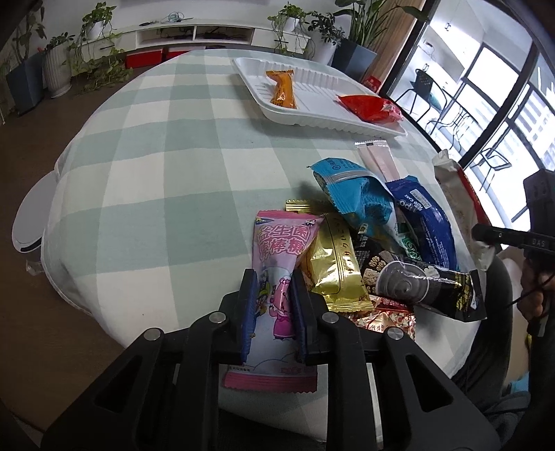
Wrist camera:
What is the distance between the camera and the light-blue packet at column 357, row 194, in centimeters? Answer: Close to 13.3 cm.
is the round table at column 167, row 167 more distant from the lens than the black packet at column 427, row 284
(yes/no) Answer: yes
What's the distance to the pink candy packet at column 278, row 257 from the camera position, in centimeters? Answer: It's about 11.7 cm away.
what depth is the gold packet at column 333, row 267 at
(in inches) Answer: Roughly 5.1 in from the viewpoint.
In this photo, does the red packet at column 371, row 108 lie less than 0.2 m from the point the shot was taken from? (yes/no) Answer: no
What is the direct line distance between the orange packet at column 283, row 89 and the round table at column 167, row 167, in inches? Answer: Best guess: 7.2 in.
